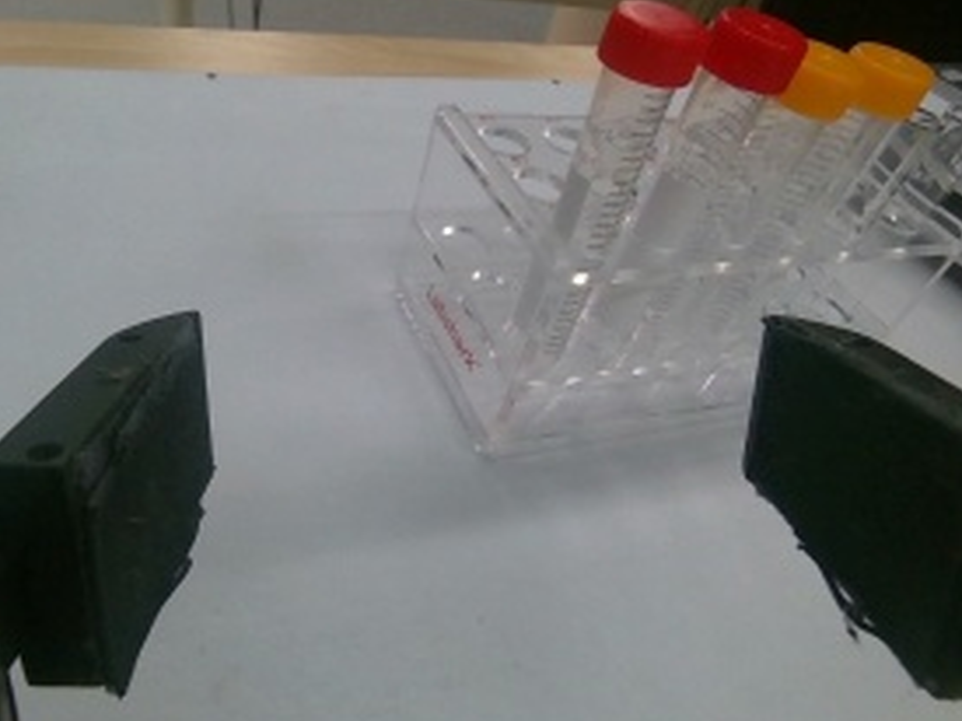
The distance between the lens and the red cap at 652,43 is 15.3 cm.
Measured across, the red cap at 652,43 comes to 2.0 cm.
